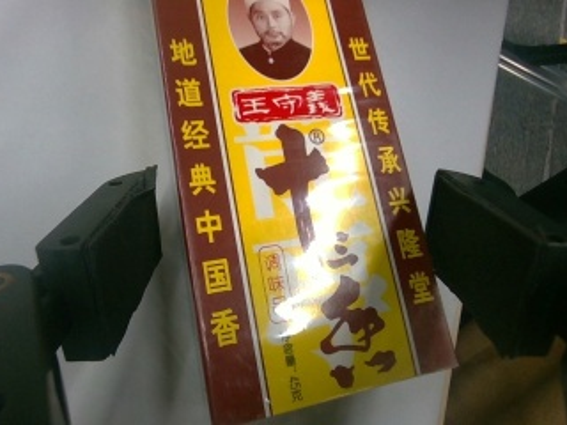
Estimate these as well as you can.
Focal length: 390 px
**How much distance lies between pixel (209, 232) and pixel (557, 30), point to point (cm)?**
158.4 cm

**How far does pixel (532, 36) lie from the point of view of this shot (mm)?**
1216 mm

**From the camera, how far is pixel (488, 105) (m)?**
0.148 m

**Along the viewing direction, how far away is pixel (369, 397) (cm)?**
10.9 cm

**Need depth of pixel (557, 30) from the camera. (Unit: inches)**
49.4 in

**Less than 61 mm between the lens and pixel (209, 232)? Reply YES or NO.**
NO

